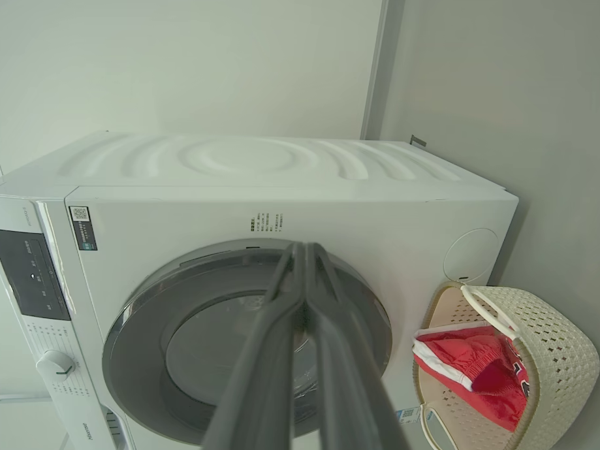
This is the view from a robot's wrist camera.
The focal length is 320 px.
Of the two, pixel (597, 385) and pixel (66, 19), the farther is pixel (66, 19).
The depth offset of pixel (178, 22) relative to pixel (519, 108) is 12.1in.
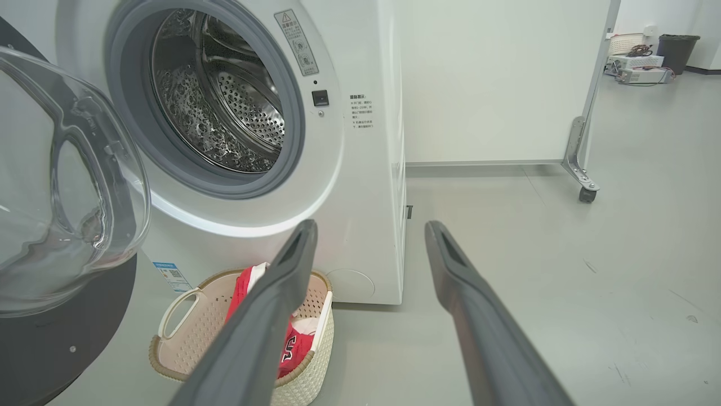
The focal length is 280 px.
Of the two, pixel (417, 177) and pixel (352, 124), the farther is pixel (417, 177).
The depth offset of pixel (637, 62) relative to pixel (604, 135) is 31.4in.
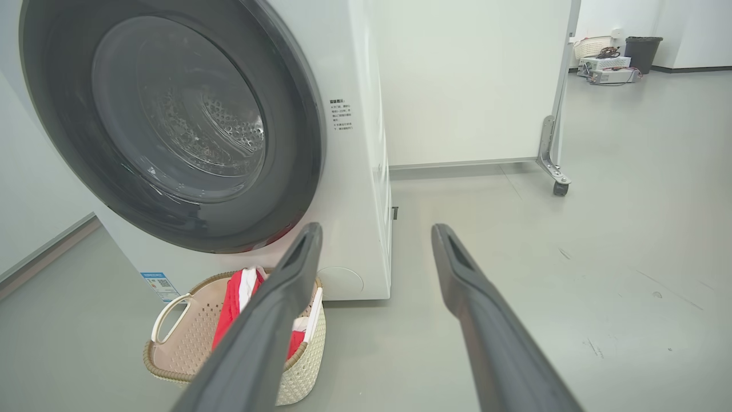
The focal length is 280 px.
Of the two, pixel (647, 233) and pixel (262, 203), the farther is pixel (647, 233).
